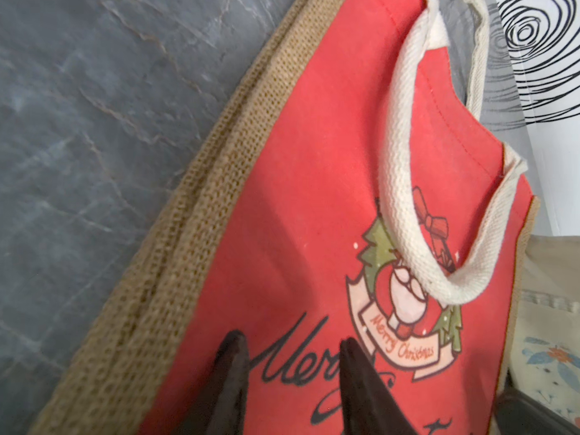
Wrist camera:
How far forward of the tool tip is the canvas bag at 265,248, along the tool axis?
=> 19mm
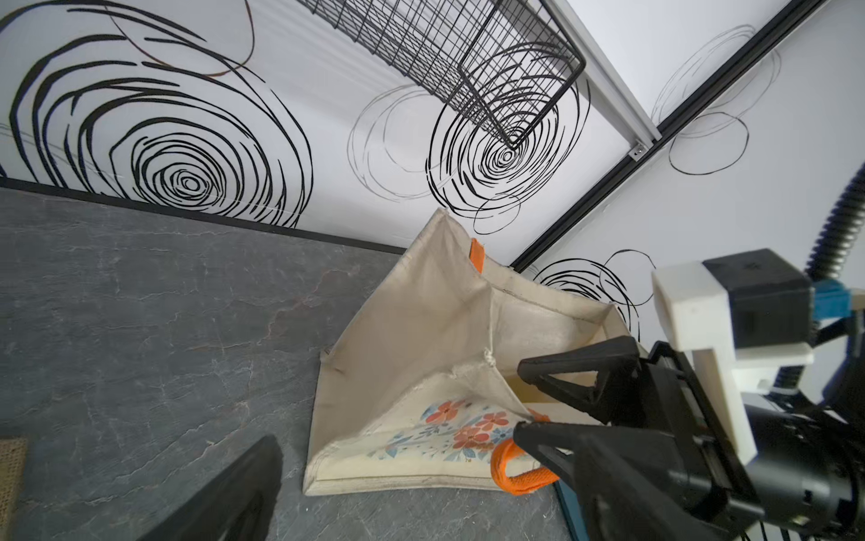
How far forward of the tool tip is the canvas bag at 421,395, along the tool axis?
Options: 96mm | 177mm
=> 96mm
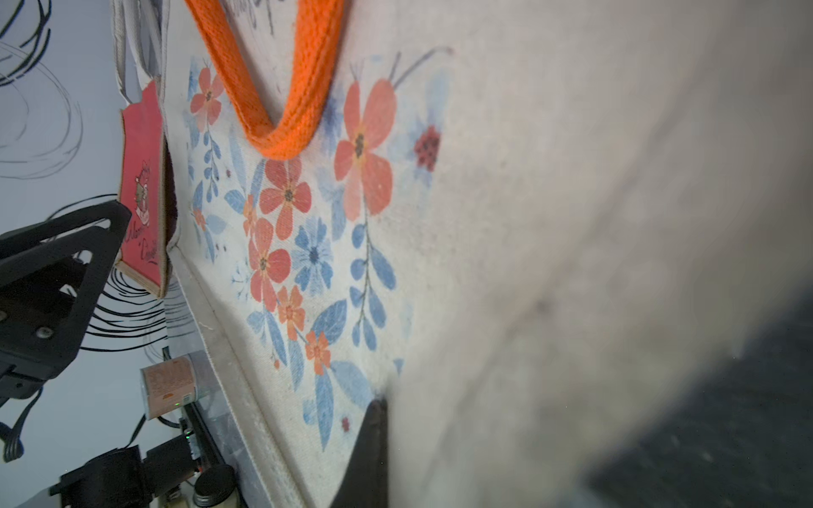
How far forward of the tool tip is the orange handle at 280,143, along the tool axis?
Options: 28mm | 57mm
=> 57mm
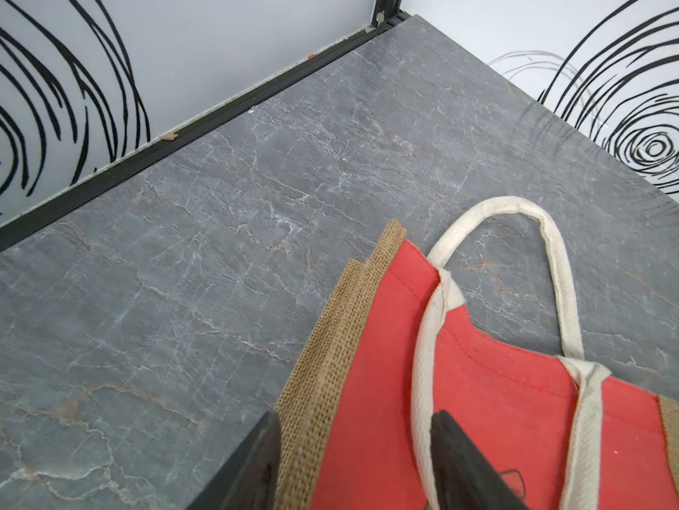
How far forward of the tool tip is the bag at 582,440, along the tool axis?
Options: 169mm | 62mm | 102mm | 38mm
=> 62mm
